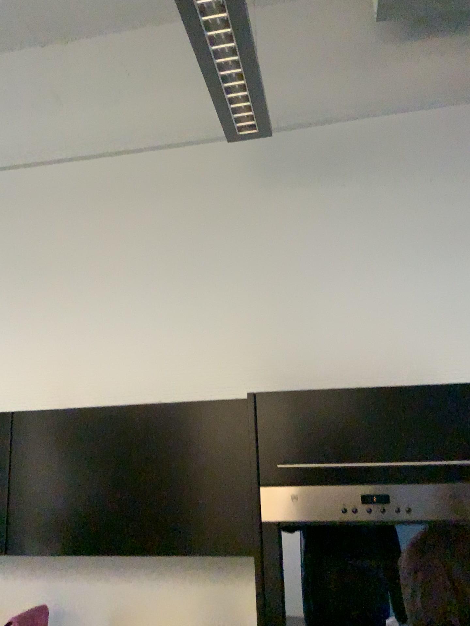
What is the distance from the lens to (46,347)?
2.14 meters

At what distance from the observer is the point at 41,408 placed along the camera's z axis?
2.06 metres

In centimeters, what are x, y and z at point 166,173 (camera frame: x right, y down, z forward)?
(-28, -56, 220)

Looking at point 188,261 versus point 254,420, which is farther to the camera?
point 188,261

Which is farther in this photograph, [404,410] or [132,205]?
[132,205]

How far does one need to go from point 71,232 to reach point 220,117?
3.12 ft

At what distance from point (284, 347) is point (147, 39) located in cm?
153

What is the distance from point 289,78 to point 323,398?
1.46m

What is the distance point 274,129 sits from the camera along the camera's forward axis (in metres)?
2.14

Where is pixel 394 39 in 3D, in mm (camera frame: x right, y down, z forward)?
(650, -1086, 2123)

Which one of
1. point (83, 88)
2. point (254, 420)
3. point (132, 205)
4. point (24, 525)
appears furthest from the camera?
point (83, 88)

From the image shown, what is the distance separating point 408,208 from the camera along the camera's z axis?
77.9 inches

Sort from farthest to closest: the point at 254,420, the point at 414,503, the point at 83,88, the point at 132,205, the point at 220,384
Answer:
the point at 83,88 → the point at 132,205 → the point at 220,384 → the point at 254,420 → the point at 414,503

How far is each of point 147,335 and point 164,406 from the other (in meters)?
0.46

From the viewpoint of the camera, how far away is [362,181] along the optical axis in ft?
6.69

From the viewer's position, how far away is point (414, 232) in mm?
1955

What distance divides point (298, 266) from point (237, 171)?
0.48 m

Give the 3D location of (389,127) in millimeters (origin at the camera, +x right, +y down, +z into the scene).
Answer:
(612, -707, 2061)

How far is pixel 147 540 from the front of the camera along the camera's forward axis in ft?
5.13

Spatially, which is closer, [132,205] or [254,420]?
[254,420]

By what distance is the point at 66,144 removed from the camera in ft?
7.58

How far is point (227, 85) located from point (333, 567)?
127 centimetres

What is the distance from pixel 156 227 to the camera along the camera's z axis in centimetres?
216
